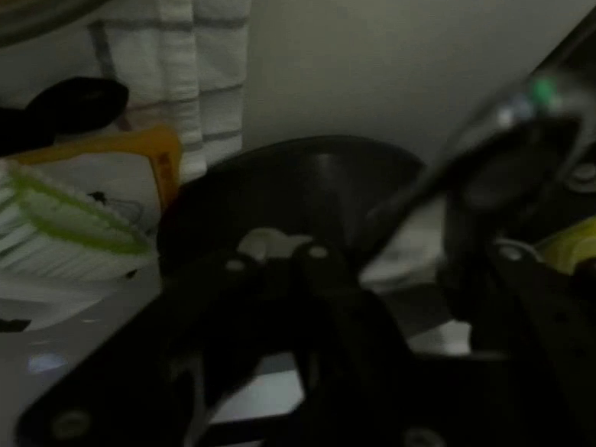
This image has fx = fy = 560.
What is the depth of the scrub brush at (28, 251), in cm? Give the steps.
Physical size ≈ 3.9 cm
Endpoints: (5, 298), (61, 184)
Size in pixels = √((61 - 5)² + (298 - 184)²) = 127 px
Distance from the camera = focal length × physical size / size in pixels = 560 × 3.9 / 127 = 17.2 cm
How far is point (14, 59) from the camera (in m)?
0.16
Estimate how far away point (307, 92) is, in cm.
26.1
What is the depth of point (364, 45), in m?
0.24
